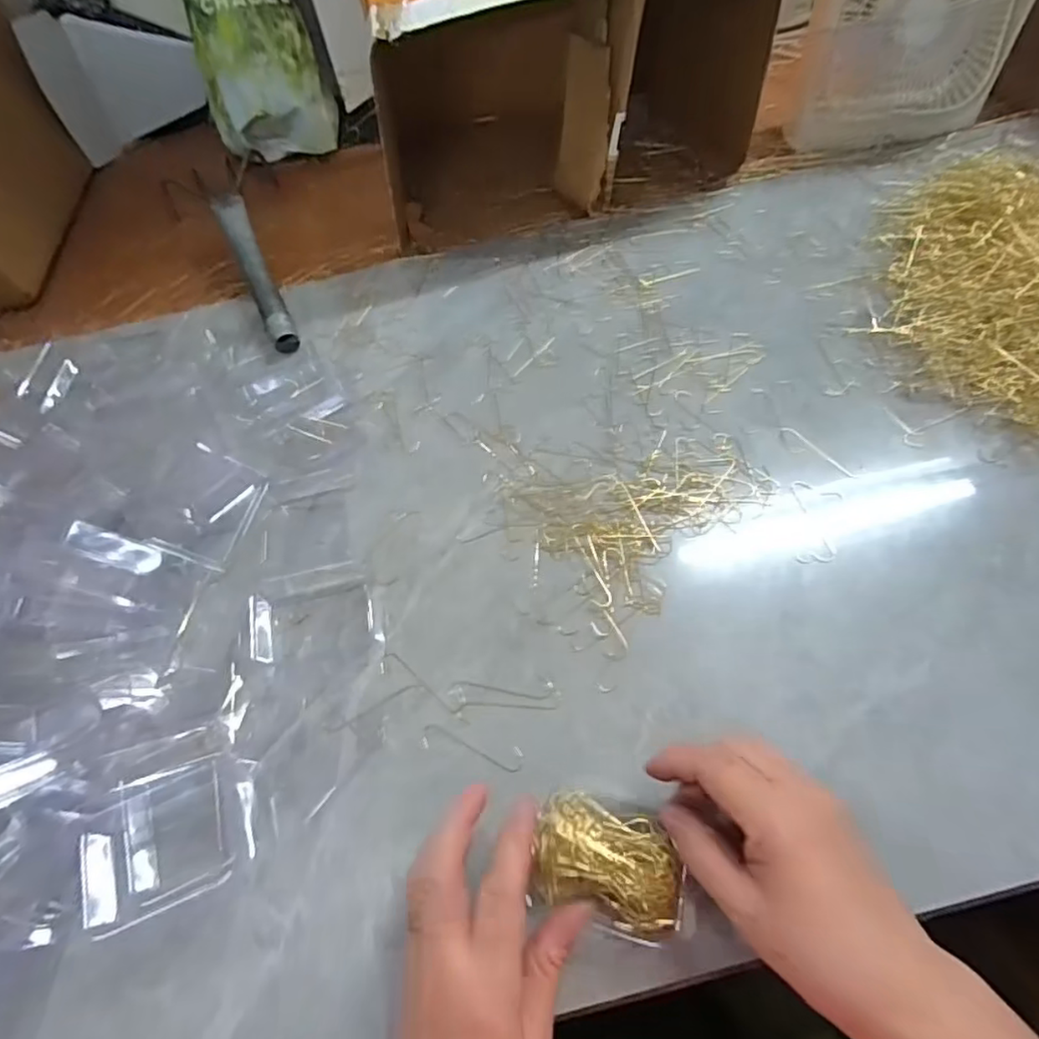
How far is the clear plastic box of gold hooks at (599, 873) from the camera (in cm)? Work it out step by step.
Endpoints: (530, 874), (685, 874)
Actual span ~ 7.9 cm
Apparent span = 685 - 530 = 155 px
Focal length ~ 610 px
Depth = focal length * actual span / apparent span = 610 * 7.9 / 155 = 31.1 cm
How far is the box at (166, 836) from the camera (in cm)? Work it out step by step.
Endpoints: (225, 760), (85, 932)
Actual span ~ 12.2 cm
Apparent span = sqrt((225 - 85)**2 + (932 - 760)**2) = 222 px
Depth = focal length * actual span / apparent span = 610 * 12.2 / 222 = 33.5 cm
